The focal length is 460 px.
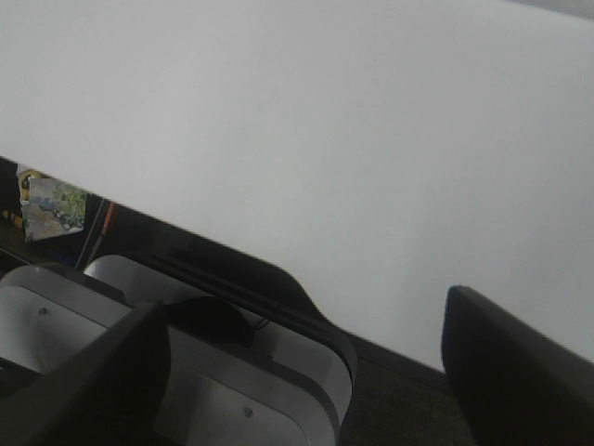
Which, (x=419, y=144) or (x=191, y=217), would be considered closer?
(x=419, y=144)

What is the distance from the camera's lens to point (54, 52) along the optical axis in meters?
0.392

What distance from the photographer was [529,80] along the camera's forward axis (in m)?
0.306

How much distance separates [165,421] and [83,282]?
18.1cm

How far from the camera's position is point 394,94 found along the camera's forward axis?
325 millimetres

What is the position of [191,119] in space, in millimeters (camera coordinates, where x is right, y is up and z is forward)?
(-82, 67, 359)

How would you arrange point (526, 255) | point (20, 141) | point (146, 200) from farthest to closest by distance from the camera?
1. point (20, 141)
2. point (146, 200)
3. point (526, 255)

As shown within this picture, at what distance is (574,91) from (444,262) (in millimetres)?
137

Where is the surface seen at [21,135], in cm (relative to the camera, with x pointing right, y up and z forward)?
(-23.1, 6.0, 39.3)

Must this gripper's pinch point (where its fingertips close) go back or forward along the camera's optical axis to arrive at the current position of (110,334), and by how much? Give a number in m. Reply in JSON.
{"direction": "back", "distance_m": 0.023}

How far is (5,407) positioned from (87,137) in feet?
1.124

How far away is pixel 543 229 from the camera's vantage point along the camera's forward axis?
299 mm

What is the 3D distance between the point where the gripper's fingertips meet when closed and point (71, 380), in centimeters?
5.6

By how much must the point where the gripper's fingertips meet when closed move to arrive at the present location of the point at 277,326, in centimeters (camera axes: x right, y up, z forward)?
(-2.6, -12.2, 47.3)

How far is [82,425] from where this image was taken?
0.248 feet

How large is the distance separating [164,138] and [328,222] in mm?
145

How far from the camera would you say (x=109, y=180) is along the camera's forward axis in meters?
0.372

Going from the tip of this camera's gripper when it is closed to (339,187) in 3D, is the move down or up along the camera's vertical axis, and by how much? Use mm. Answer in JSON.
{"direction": "up", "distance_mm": 45}

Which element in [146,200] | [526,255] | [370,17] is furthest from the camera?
[146,200]

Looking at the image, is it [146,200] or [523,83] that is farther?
[146,200]

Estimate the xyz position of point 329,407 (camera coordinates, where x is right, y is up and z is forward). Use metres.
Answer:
(0.032, -0.199, 0.463)

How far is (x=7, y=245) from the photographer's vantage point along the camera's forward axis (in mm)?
833

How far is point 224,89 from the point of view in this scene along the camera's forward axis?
0.354 meters

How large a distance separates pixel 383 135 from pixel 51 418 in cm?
28.5

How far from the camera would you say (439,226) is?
31.3 centimetres

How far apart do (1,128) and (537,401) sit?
0.443 meters
